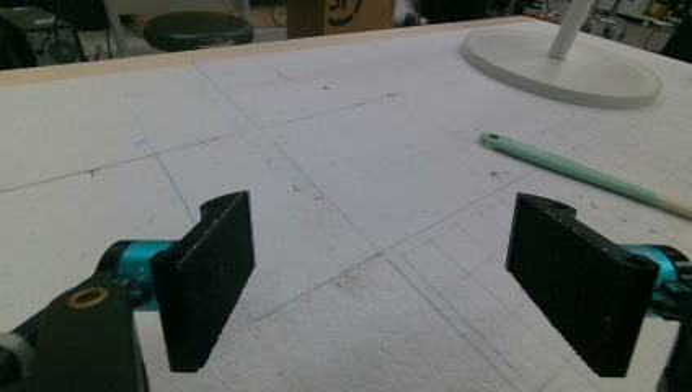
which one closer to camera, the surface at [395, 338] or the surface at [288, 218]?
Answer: the surface at [395, 338]
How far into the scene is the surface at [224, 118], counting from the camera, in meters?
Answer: 0.242 metres
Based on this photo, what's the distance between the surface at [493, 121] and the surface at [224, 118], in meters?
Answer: 0.206 metres
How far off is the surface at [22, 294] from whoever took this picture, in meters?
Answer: 0.129 metres
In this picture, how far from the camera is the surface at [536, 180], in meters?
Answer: 0.223 metres
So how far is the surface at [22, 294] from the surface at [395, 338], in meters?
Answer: 0.138 metres
